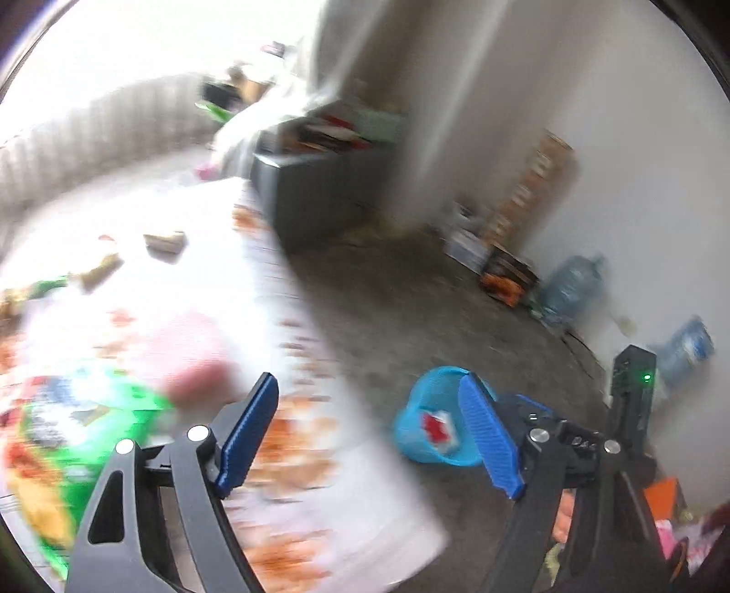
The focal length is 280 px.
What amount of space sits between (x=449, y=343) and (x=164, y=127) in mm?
2134

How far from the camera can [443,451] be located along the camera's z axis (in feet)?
2.21

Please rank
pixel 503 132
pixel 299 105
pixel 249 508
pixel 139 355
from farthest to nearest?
1. pixel 503 132
2. pixel 299 105
3. pixel 139 355
4. pixel 249 508

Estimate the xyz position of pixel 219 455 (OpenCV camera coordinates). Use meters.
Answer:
(-0.041, 0.042, 0.065)

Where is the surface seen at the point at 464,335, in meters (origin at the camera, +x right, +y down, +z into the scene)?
(0.404, 0.110, 1.077)

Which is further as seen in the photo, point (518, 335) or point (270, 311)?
point (518, 335)

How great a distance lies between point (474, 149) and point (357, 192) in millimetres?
652

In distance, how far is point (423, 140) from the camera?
1.01 meters

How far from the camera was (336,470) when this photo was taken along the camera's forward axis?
0.26 meters

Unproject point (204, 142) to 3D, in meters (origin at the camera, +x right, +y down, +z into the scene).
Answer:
(-1.122, -1.172, 1.495)

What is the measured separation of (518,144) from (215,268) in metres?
1.56

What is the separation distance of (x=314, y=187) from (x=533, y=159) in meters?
1.03

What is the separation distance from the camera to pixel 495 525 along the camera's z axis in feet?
2.11

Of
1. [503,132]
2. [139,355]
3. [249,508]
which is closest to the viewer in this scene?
[249,508]

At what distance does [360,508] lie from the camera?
0.24m

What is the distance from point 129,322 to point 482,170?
5.454 feet

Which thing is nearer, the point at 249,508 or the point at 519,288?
the point at 249,508

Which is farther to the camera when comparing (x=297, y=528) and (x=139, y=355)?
(x=139, y=355)

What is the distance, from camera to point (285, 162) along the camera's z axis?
0.73 meters

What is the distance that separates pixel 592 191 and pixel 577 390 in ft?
3.39

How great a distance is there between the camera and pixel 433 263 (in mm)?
1294

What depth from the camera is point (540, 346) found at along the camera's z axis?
119.4cm

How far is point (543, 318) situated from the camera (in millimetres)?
1276
